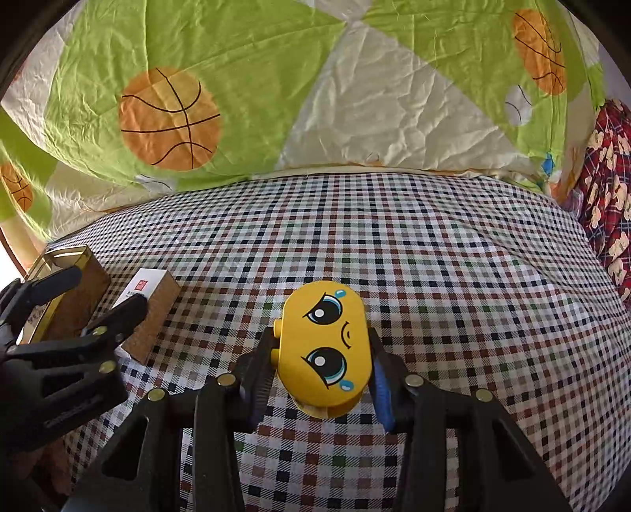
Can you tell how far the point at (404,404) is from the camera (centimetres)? 7cm
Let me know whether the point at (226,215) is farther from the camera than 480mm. nope
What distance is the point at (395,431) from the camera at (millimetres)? 62mm
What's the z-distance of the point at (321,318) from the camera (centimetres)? 10cm
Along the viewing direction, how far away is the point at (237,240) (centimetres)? 23cm
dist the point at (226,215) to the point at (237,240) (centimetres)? 5cm
